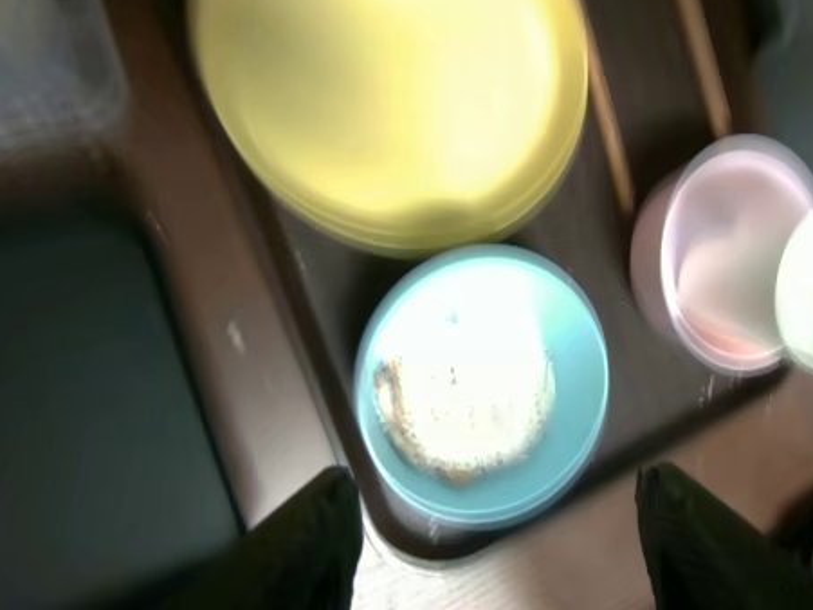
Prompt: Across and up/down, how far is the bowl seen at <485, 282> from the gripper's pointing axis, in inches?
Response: To center the bowl seen at <485, 282> on the tool axis, the gripper moves 0.1 inches left and 2.1 inches down.

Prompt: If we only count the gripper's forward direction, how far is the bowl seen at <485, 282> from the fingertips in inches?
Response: Along the tool axis, the bowl seen at <485, 282> sits beyond the tool tip by 7.5 inches.

